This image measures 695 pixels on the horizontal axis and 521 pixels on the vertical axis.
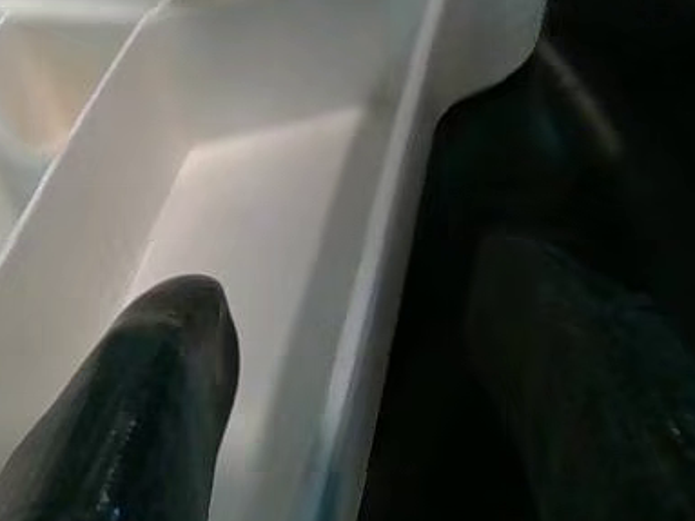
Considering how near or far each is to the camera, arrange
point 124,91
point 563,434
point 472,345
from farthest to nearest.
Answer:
point 124,91
point 472,345
point 563,434

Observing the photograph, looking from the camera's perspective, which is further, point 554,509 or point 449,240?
point 449,240

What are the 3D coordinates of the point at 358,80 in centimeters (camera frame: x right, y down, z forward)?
(0.2, -4.0, 16.2)

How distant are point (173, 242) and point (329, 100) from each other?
0.047m

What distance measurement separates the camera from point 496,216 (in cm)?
14.8

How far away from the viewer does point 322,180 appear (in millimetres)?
157

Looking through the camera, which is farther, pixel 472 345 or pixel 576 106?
pixel 576 106

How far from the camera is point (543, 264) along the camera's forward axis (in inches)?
3.53

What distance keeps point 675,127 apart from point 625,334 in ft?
0.319

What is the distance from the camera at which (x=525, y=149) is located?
0.513ft

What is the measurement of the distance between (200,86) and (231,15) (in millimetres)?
17

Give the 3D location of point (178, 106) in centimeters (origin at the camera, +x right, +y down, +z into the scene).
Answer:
(-3.7, -3.4, 15.9)

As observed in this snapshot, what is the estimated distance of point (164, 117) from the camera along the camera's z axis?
0.156 metres

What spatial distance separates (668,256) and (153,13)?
0.111 meters

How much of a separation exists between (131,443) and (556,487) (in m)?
0.041

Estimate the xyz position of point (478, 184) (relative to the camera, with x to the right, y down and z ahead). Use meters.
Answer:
(0.026, -0.016, 0.153)

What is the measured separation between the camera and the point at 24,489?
2.42 inches

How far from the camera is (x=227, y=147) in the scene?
16.5cm

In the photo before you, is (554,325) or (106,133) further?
(106,133)

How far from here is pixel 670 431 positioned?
6.4cm

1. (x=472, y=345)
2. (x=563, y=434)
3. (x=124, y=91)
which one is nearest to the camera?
(x=563, y=434)

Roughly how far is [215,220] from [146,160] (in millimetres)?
19

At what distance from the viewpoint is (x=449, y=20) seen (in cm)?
15.0
